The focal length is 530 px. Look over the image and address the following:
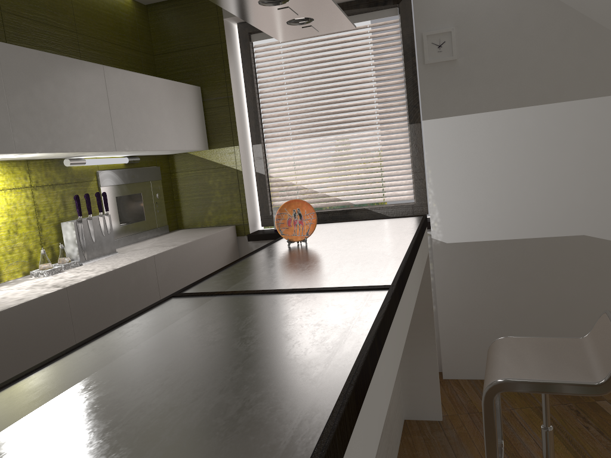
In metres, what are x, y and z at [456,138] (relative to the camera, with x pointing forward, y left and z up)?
(3.15, -0.90, 0.54)

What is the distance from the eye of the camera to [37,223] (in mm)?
2604

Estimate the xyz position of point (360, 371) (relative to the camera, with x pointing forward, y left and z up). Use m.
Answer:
(0.85, -0.09, -0.23)

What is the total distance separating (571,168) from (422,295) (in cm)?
115

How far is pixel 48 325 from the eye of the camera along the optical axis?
2.01m

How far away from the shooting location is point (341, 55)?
14.5m

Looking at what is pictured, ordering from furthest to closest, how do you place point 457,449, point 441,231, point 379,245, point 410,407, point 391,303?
point 441,231, point 410,407, point 457,449, point 379,245, point 391,303

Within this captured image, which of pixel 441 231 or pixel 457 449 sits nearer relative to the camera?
pixel 457 449

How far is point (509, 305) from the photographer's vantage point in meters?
3.22

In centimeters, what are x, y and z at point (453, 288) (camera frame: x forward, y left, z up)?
(329, -92, -37)

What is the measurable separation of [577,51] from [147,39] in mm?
2720

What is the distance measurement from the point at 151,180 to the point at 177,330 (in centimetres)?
254

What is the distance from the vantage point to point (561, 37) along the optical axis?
2.93 m

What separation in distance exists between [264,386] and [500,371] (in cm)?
114

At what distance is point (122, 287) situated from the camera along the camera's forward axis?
2.46m

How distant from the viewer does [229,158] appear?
3.69 metres

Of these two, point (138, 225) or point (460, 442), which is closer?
point (460, 442)

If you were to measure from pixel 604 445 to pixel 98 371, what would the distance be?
247 cm

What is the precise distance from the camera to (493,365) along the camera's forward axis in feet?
5.86

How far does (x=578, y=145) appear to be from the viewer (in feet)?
9.79

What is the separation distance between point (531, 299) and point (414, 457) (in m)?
1.23

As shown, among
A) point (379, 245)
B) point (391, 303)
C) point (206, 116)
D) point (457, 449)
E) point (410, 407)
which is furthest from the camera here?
point (206, 116)

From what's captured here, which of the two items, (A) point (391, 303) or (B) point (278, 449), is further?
(A) point (391, 303)
